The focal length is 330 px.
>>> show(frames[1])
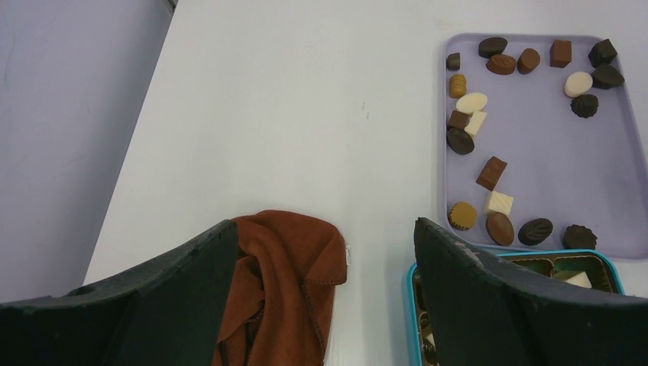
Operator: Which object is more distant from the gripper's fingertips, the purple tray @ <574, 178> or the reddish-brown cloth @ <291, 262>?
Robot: purple tray
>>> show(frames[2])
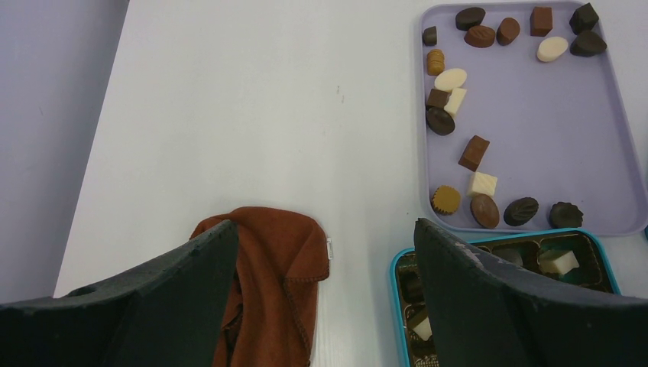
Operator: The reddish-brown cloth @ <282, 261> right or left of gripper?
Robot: left
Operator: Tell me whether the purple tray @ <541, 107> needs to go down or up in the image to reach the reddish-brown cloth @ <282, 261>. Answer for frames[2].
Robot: down
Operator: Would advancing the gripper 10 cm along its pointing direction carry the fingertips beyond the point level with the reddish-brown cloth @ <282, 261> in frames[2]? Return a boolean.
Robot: true
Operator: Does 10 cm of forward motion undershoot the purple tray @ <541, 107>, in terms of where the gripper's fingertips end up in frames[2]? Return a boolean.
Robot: true
